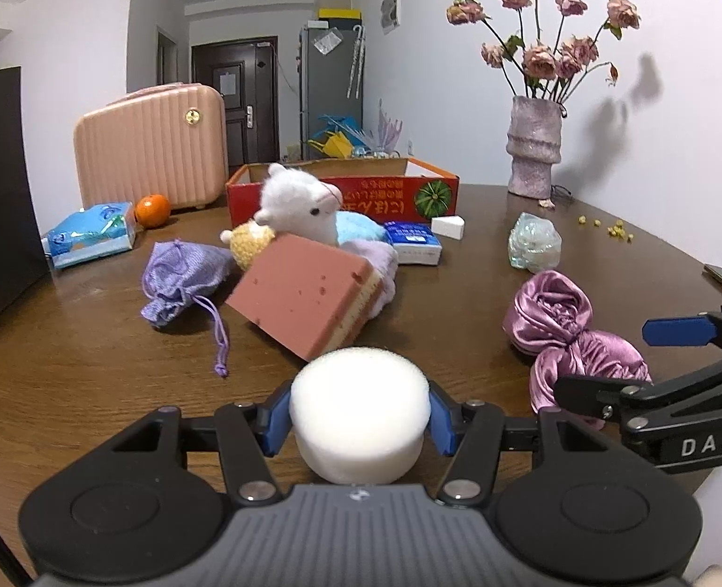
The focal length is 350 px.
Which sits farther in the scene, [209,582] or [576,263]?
[576,263]

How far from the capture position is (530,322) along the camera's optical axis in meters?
0.202

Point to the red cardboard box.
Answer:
(344, 193)

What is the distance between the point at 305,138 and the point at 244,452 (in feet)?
10.417

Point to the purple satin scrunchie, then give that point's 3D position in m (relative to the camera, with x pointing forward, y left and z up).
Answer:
[569,336], at (0.188, -0.129, -0.026)

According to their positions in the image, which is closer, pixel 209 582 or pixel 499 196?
pixel 209 582

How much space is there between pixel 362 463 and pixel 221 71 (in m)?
5.050

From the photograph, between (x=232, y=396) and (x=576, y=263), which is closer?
(x=232, y=396)

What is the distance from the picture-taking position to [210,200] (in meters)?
0.588

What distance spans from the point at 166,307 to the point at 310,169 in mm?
475

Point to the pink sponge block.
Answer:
(309, 301)

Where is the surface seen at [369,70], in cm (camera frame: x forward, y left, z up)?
(252.7, -6.8, 187.5)

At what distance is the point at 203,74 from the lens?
12.017 feet

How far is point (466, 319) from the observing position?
0.277 meters

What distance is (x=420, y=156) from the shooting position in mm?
1848

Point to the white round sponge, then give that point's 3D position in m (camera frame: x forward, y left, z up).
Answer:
(359, 413), at (0.118, 0.000, -0.042)

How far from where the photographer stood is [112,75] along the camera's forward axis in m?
1.780

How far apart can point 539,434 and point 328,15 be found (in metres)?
3.545

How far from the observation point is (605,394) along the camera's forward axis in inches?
4.52

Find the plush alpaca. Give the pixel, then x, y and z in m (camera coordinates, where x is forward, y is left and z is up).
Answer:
[302,209], at (0.247, 0.042, 0.061)

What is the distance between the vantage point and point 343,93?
276.9 centimetres

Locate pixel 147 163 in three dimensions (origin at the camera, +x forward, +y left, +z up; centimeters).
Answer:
(51.5, 38.2, 23.6)
